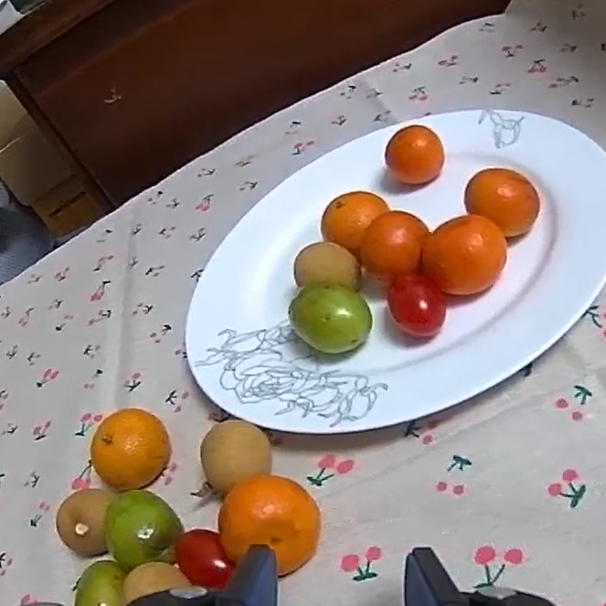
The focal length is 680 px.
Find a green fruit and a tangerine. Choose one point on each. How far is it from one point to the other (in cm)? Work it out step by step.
Green fruit: at (331, 318), depth: about 25.8 cm
Tangerine: at (462, 256), depth: about 24.7 cm
Gap across the image: about 5.4 cm
Depth gap = 25.8 - 24.7 = 1.1 cm
Total distance = sqrt(gap across the image^2 + depth gap^2) = sqrt(5.4^2 + 1.1^2) = 5.5 cm
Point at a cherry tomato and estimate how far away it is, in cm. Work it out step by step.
Pixel: (417, 305)
Edge pixels: (416, 274), (416, 336)
Apparent span = 336 - 274 = 62 px
Actual span: about 2.4 cm
Distance = focal length * actual span / apparent span = 680 * 2.4 / 62 = 26.3 cm
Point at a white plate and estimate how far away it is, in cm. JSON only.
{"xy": [249, 363], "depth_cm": 28.2}
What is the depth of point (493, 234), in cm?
24.7
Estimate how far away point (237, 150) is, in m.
0.446
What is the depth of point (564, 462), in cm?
20.1
